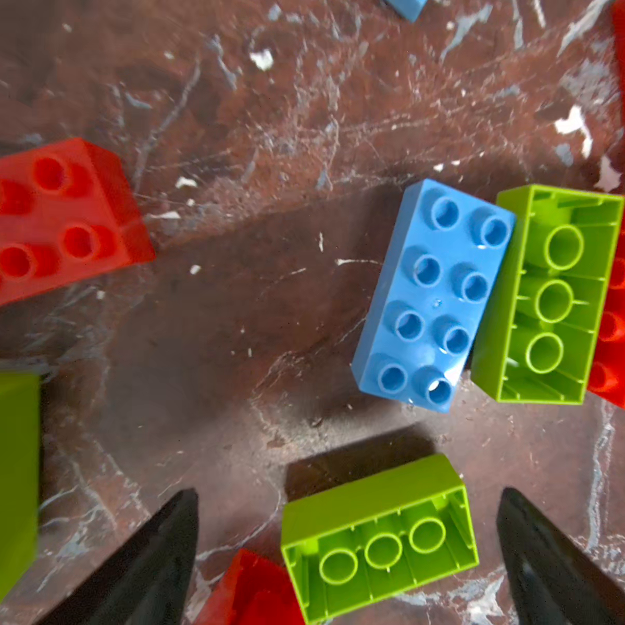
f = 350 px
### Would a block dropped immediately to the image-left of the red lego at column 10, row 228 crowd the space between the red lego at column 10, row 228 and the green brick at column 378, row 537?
No

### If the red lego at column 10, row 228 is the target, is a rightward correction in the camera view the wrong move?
Yes

